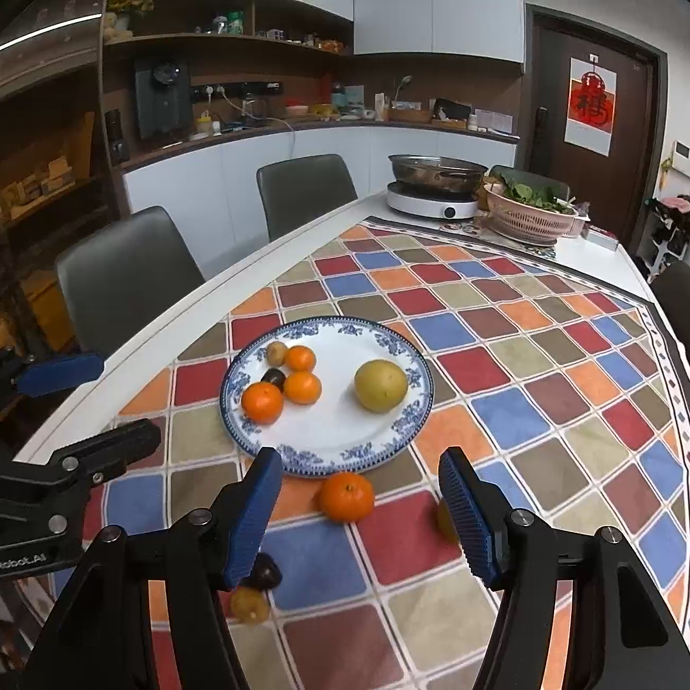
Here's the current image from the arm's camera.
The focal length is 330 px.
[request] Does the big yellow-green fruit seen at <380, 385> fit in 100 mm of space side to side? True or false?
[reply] True
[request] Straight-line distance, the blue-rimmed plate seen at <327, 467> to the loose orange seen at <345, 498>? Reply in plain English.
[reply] I get 43 mm.
